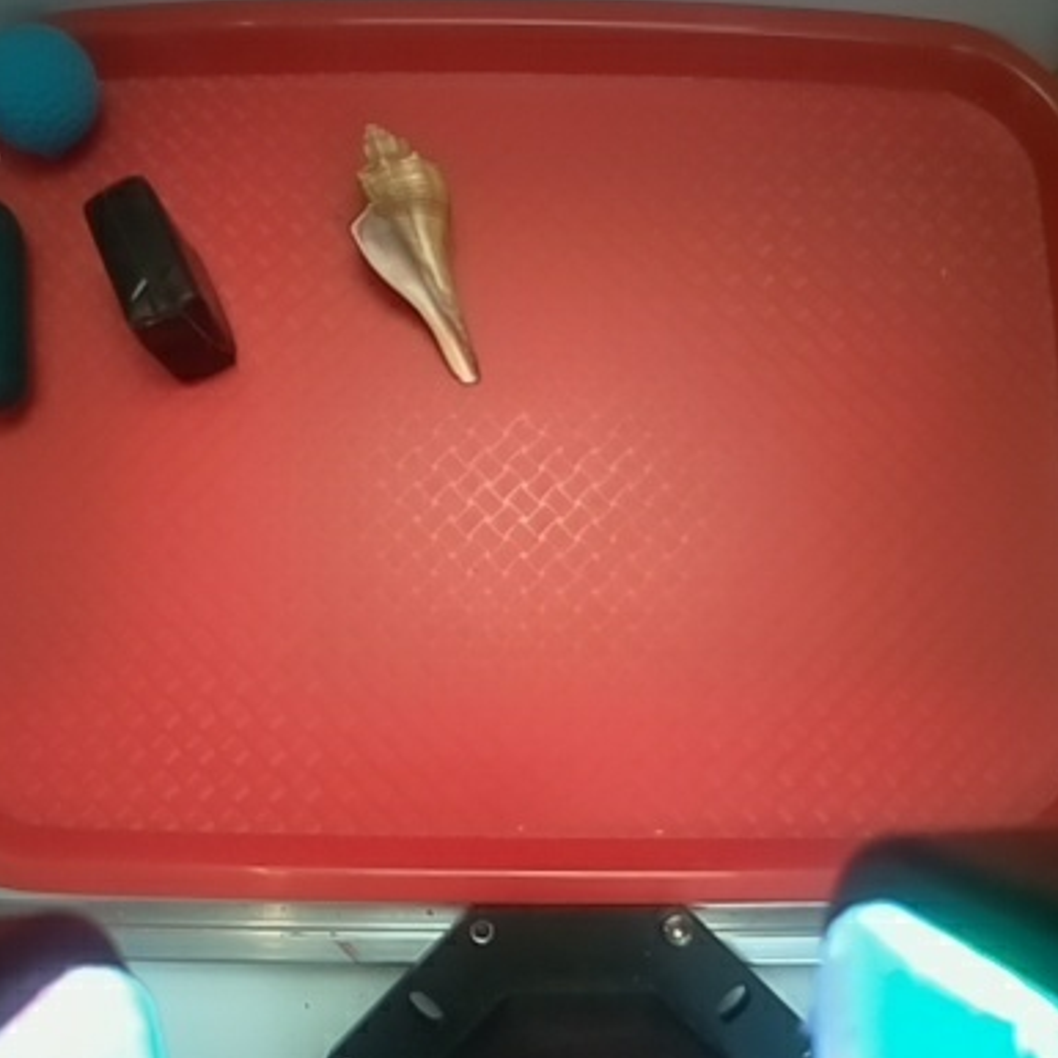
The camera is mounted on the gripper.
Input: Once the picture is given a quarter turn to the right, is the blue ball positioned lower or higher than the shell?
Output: higher
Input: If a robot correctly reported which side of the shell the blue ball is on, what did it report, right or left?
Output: left
